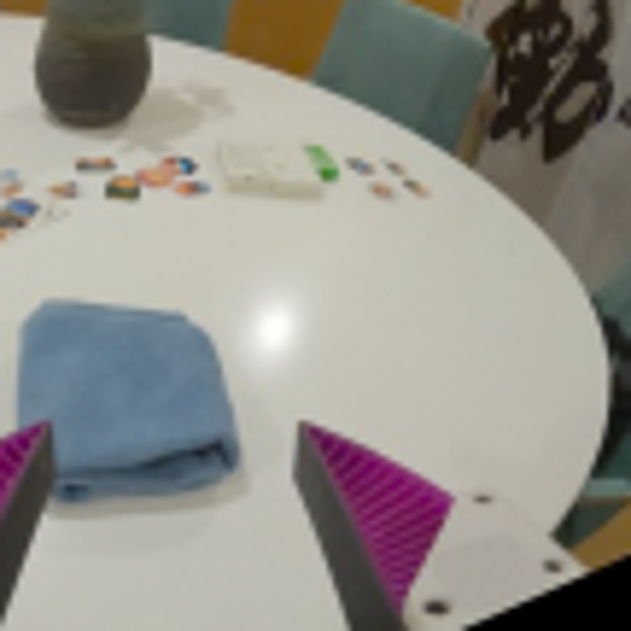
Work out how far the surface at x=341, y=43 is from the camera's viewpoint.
approx. 1424mm
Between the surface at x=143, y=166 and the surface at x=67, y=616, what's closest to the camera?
the surface at x=67, y=616
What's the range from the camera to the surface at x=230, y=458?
approx. 391mm
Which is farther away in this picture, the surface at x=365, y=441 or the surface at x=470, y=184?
the surface at x=470, y=184
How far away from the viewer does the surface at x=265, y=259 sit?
approx. 639mm
